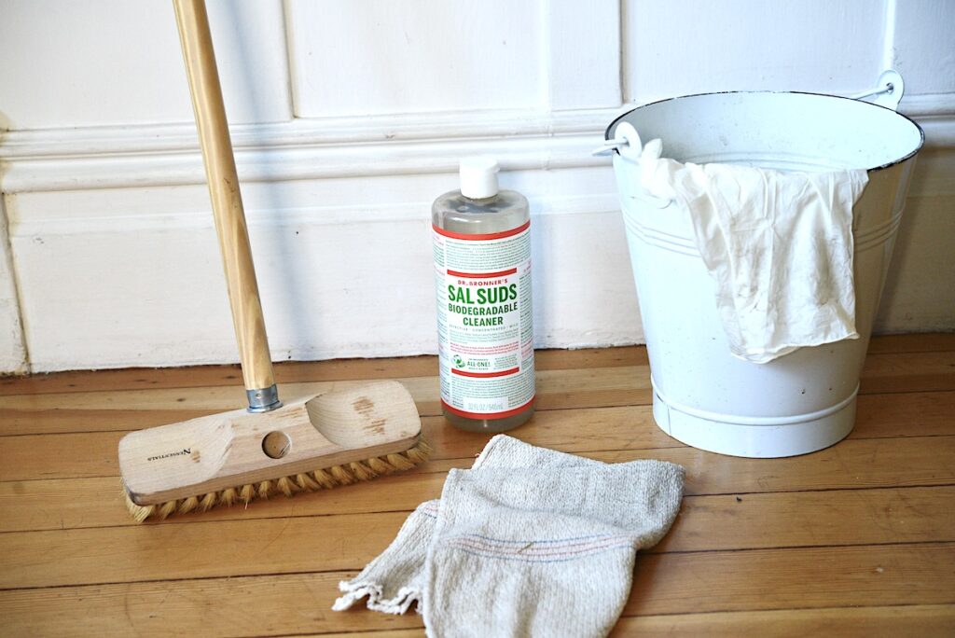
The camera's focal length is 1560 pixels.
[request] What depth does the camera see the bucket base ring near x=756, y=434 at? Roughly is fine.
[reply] 4 feet
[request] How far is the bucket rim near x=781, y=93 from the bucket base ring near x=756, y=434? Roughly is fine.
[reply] 1 foot
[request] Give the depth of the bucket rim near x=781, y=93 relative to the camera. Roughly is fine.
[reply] 4 feet
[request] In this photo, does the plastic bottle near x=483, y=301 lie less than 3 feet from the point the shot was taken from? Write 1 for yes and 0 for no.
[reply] 0
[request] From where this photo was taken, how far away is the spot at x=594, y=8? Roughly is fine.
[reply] 4 feet
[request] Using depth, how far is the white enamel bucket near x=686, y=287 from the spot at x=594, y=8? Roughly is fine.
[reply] 1 foot
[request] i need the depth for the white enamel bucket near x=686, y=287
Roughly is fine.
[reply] 4 feet
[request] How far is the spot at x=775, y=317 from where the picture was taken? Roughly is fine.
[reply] 4 feet
